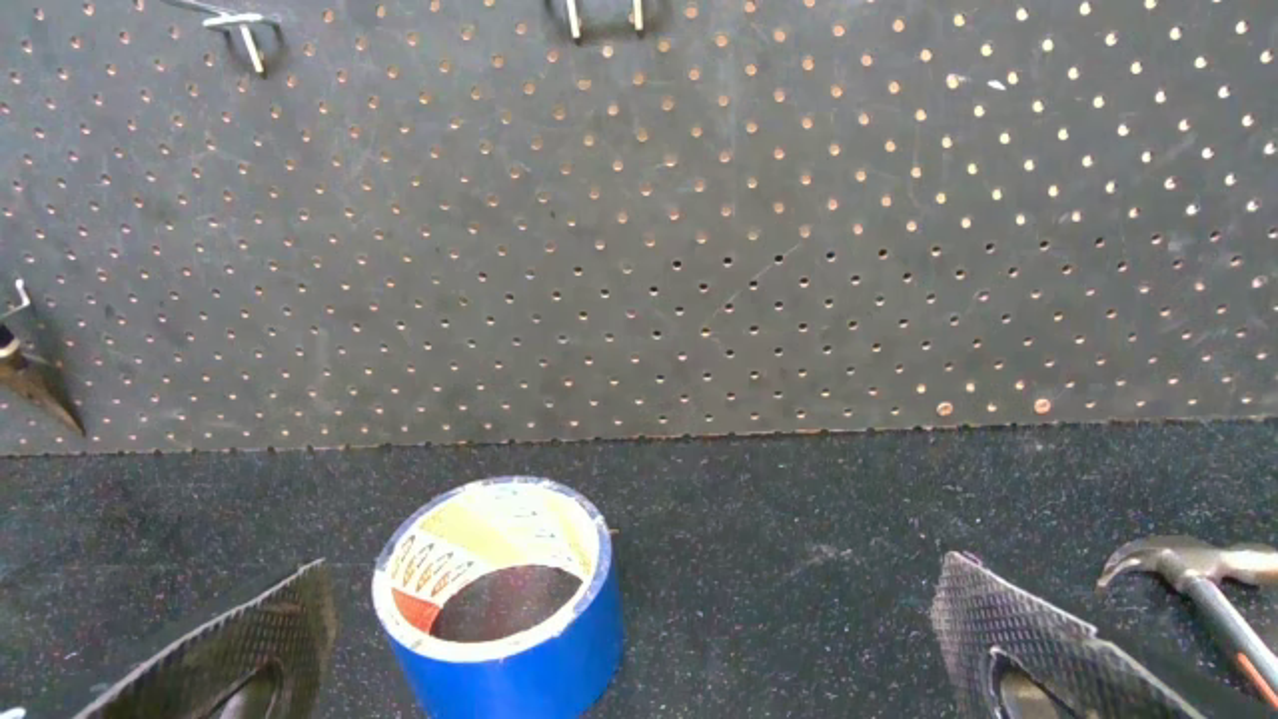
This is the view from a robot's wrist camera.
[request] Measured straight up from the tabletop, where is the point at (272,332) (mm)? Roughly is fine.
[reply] 79 millimeters.
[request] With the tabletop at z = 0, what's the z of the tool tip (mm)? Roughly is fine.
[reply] 152 millimeters.
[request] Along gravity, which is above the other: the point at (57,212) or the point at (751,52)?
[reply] The point at (751,52).
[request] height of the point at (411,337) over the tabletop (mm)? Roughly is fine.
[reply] 71 millimeters.
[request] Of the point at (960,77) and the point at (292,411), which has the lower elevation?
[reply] The point at (292,411).
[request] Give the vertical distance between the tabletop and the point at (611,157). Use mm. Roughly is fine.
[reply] 158 millimeters.
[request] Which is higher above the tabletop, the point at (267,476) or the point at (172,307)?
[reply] The point at (172,307).
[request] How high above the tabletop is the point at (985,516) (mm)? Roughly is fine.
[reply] 0 millimeters.
